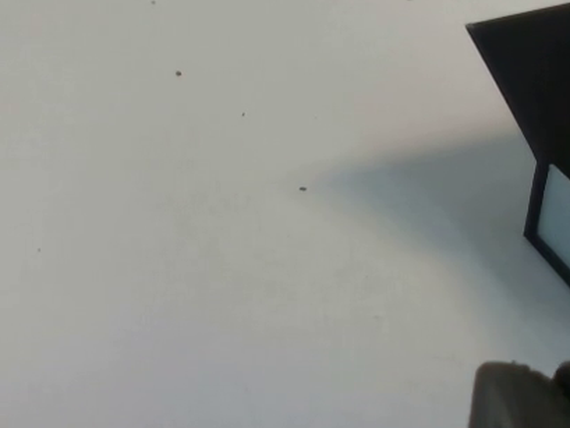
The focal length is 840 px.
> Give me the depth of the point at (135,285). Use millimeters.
307 mm
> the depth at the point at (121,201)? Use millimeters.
346 mm
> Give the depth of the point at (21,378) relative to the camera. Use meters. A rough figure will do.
0.27 m
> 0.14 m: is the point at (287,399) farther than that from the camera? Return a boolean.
true
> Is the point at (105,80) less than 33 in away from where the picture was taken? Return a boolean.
true
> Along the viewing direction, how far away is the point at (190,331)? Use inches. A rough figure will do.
11 in
